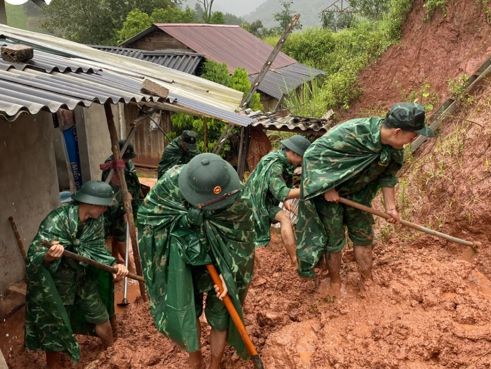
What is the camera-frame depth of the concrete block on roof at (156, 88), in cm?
473.4
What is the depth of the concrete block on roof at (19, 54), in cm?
436.3
